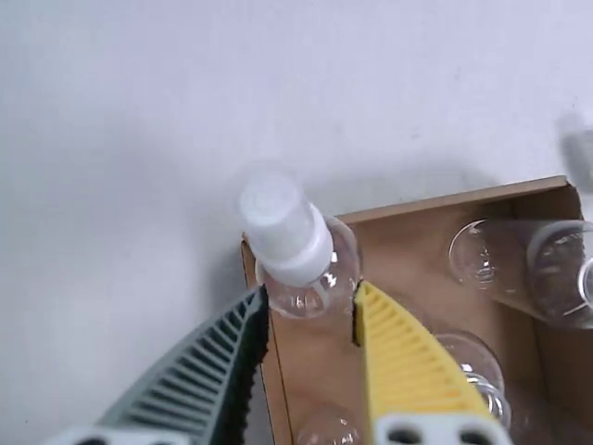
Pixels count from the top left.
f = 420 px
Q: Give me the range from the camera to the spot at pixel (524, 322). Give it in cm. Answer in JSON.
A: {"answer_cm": 23.2}
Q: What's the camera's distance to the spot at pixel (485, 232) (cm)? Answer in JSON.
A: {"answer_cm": 21.9}
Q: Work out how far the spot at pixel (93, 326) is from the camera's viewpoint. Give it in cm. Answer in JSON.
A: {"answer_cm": 22.8}
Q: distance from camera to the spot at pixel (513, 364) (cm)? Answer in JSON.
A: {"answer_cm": 23.2}
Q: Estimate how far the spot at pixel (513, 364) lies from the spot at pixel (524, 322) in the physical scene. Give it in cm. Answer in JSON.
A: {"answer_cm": 2.4}
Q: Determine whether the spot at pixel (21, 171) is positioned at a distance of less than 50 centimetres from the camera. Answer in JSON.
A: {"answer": true}
